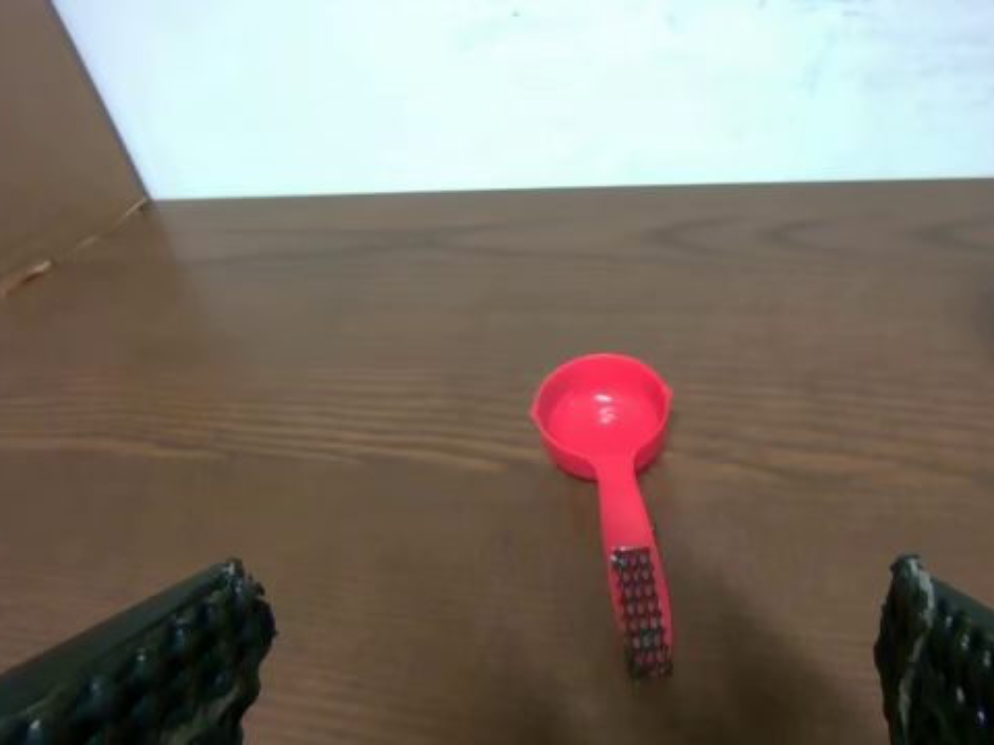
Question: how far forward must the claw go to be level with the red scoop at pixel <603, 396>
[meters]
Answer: 0.23m

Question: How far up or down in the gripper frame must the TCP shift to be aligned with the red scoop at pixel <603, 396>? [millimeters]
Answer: down 88mm

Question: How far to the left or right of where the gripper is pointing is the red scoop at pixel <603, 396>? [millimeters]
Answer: right 13mm

